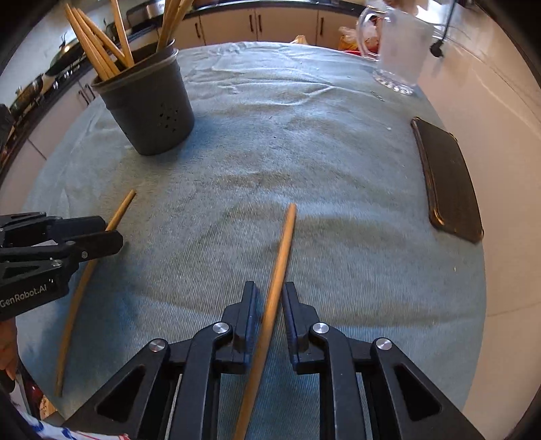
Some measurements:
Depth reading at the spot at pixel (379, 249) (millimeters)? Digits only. 135
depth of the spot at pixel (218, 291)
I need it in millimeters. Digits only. 129
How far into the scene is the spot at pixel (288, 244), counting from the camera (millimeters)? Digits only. 137
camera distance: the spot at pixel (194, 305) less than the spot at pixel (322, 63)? Yes.
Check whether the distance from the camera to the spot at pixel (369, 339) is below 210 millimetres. Yes.
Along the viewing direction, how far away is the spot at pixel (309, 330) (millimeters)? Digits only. 81
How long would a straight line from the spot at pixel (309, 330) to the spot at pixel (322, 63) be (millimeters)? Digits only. 381
